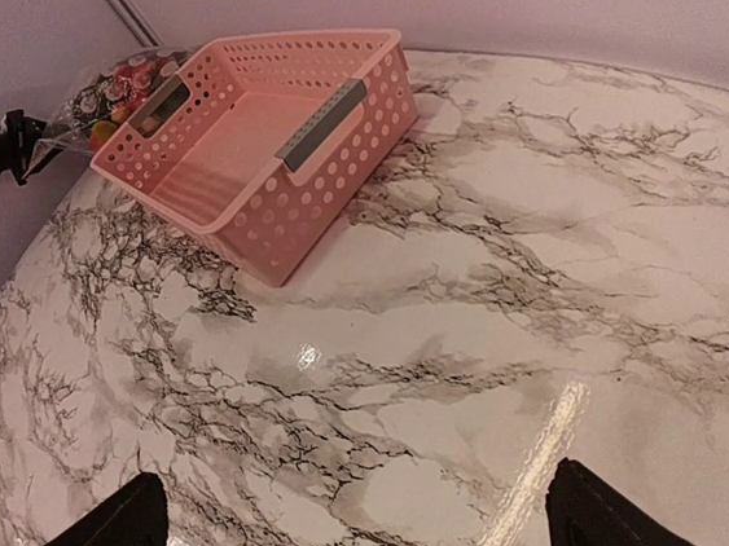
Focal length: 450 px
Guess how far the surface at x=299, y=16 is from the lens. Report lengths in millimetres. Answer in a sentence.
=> I'd say 499 mm.
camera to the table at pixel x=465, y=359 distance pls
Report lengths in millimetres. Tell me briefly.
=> Maybe 239 mm.
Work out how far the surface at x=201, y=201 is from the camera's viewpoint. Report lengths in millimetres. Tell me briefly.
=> Estimated at 420 mm.
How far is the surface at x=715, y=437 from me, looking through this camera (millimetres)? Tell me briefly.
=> 161 mm.
